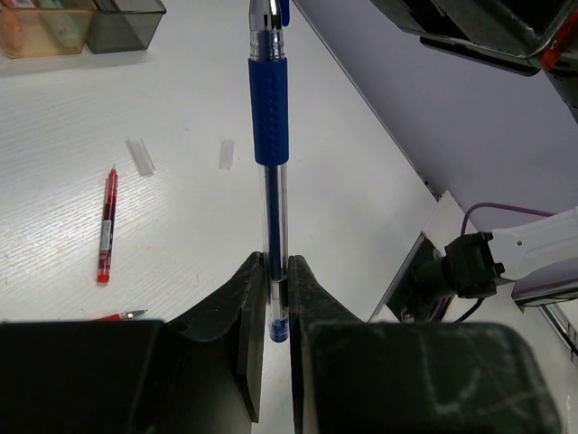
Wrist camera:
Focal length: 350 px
| pixel x=337, y=183-to-pixel x=358, y=96 depth gap (cm) | 15 |
| farther-by pixel x=480, y=84 vs pixel x=47, y=177 (cm) | 35 |
| pixel x=152, y=314 camera range (cm) | 33 |
